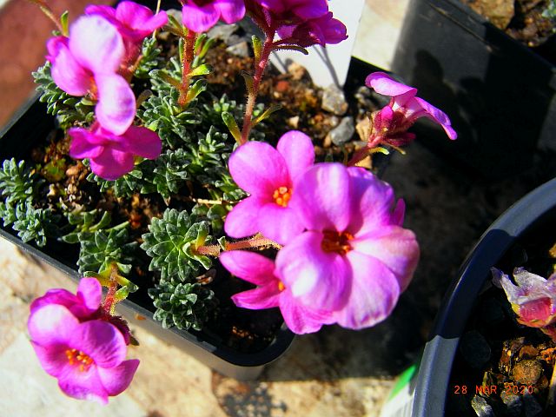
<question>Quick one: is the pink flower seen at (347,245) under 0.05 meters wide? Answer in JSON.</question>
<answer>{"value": true}</answer>
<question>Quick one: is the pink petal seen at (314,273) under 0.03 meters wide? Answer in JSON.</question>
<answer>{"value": true}</answer>
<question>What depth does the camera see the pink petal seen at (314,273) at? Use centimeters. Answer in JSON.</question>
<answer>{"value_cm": 12.0}</answer>
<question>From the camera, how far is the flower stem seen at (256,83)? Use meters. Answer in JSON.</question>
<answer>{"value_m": 0.156}</answer>
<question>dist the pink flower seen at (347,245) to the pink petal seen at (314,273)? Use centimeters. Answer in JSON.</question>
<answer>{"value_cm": 1.1}</answer>
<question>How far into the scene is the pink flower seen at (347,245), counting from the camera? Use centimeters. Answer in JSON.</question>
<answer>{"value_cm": 12.9}</answer>
